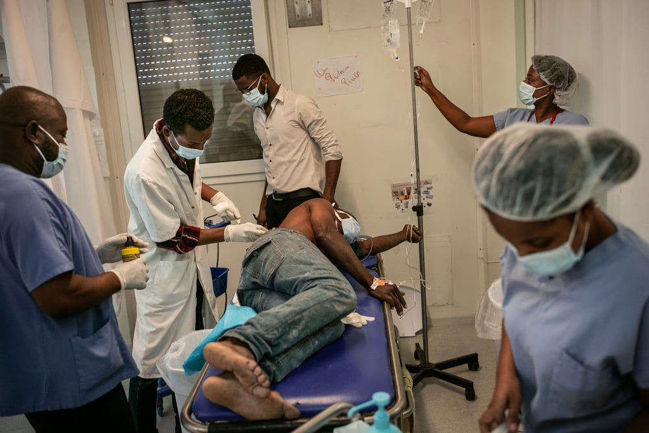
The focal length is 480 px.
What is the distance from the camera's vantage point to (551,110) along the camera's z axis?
225 cm

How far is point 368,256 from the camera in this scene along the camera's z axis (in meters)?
2.64

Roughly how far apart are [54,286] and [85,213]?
4.89 feet

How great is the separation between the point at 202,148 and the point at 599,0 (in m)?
1.71

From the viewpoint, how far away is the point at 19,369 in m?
1.23

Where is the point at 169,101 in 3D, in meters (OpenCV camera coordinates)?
(-0.63, -0.47, 1.96)

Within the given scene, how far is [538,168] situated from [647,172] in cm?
114

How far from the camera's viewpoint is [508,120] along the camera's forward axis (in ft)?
8.15

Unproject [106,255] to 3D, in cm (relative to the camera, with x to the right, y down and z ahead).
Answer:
(-81, 14, 179)

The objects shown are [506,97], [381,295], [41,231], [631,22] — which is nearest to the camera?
[41,231]

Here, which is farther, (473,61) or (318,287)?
(473,61)

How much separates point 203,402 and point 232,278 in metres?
1.97

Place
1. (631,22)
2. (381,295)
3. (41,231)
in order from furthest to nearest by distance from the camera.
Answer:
(381,295) > (631,22) > (41,231)

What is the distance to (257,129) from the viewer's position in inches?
115

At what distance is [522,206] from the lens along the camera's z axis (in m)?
0.78

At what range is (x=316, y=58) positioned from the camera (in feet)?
9.91

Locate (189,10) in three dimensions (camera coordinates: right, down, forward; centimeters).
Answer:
(-84, -129, 301)

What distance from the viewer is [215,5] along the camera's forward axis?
3.00 m

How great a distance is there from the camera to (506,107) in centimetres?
297

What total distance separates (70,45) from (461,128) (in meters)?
2.12

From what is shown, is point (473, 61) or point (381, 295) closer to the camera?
point (381, 295)

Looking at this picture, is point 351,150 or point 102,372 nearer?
point 102,372

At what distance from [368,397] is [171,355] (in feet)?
2.81
